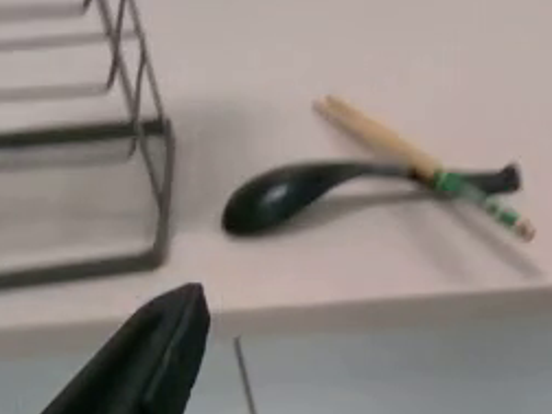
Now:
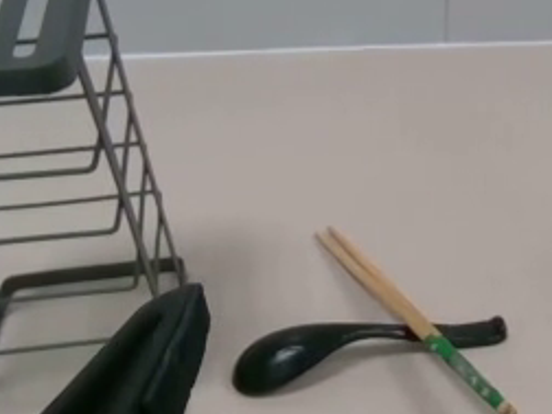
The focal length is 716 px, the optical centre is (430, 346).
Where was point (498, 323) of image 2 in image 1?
[511, 173]
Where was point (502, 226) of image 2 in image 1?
[513, 95]
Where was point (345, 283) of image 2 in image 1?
[343, 141]
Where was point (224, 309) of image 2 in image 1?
[213, 165]
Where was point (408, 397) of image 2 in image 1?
[412, 237]
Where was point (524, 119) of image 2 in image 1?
[535, 8]
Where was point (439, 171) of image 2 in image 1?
[445, 51]
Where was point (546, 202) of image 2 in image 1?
out of view
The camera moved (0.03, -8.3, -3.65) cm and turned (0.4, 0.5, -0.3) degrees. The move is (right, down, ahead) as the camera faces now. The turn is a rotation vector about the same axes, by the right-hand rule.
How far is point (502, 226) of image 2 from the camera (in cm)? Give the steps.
In image 1: (513, 95)
Lens distortion: small
With the camera's turn undone = (513, 95) rotated by (-0.4, -0.5, 0.3) degrees = (508, 101)
Shift in y = 101 - 226 = -125 px
Pixels from centre = 101 - 346 = -245 px
Depth = (focal length · move down - pixels from centre · move ahead) / shift = (716 · (-8.3) - (-245) · (-3.65)) / (-125) = (-5942.8 - 894.25) / (-125) = -6837.05 / (-125) = 54.7 cm
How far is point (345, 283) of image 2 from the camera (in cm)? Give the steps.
In image 1: (343, 141)
Lens distortion: small
With the camera's turn undone = (343, 141) rotated by (-0.4, -0.5, 0.3) degrees = (338, 146)
Shift in y = 146 - 283 = -137 px
Pixels from centre = 146 - 346 = -200 px
Depth = (focal length · move down - pixels from centre · move ahead) / shift = (716 · (-8.3) - (-200) · (-3.65)) / (-137) = (-5942.8 - 730) / (-137) = -6672.8 / (-137) = 48.7 cm
